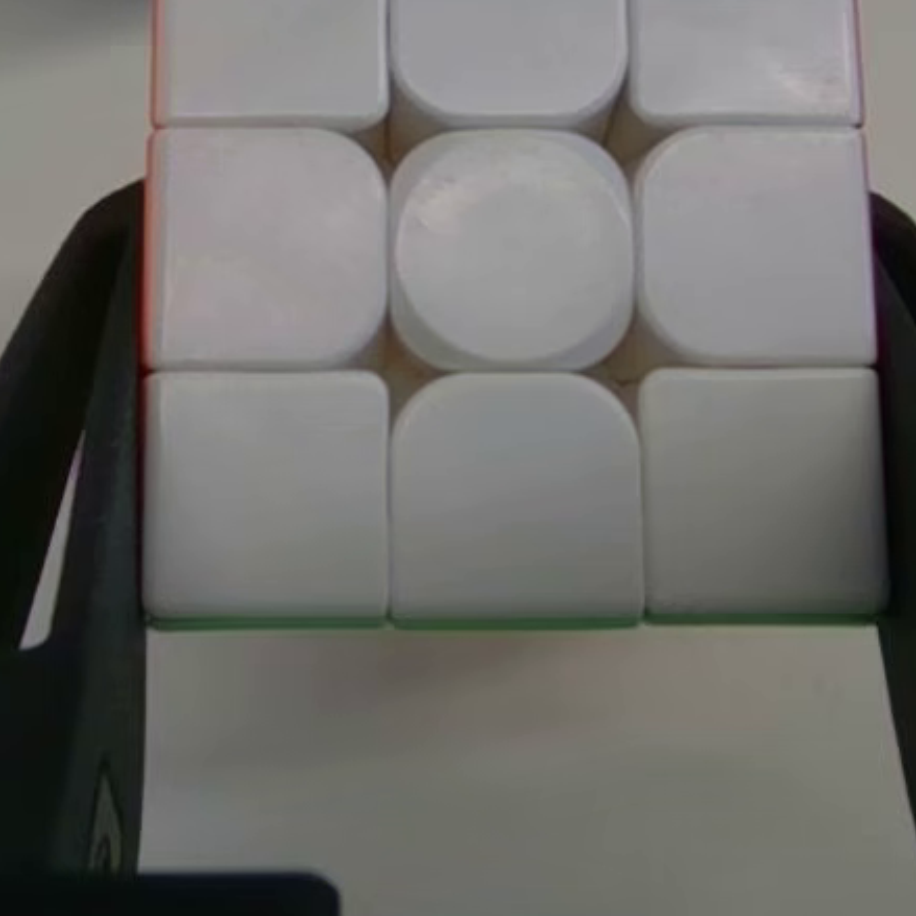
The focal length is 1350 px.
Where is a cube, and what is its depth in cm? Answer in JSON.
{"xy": [762, 437], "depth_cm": 10.7}
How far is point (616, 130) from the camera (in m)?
0.116
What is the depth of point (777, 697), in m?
0.171
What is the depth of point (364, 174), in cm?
11.1
